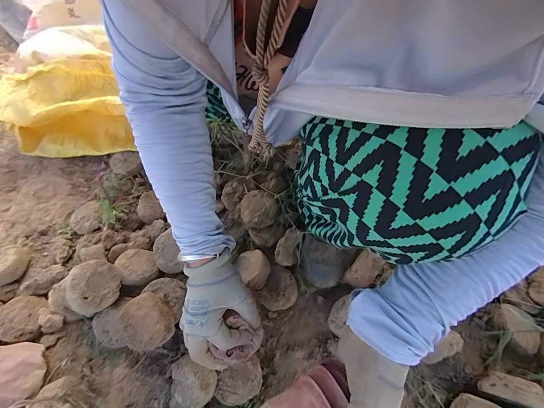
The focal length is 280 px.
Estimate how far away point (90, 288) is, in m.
0.379
